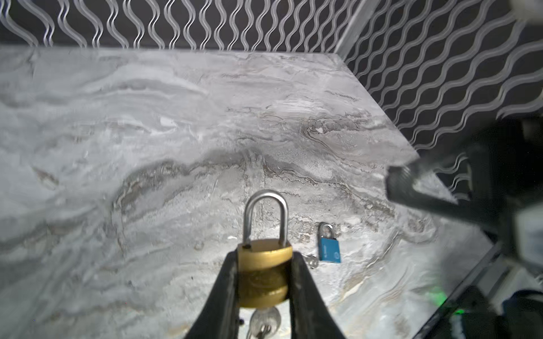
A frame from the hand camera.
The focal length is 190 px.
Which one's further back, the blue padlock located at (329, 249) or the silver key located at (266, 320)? blue padlock
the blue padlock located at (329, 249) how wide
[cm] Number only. 3.9
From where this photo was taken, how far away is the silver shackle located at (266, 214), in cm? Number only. 34.3
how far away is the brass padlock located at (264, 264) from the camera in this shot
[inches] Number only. 3.2
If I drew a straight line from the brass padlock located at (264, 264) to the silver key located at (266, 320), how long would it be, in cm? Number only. 2.1
